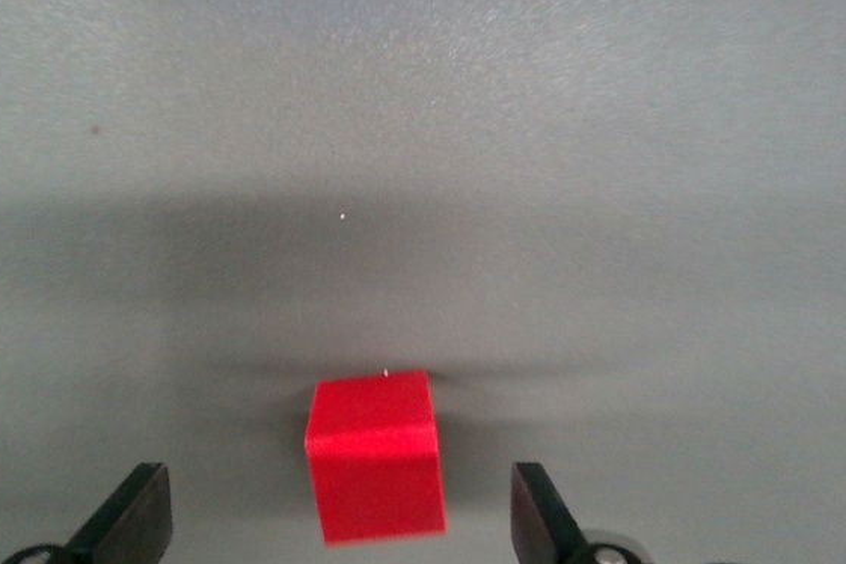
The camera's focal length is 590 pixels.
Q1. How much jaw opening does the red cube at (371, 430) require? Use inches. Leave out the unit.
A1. 1.3

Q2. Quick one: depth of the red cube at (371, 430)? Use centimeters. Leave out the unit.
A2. 15.4

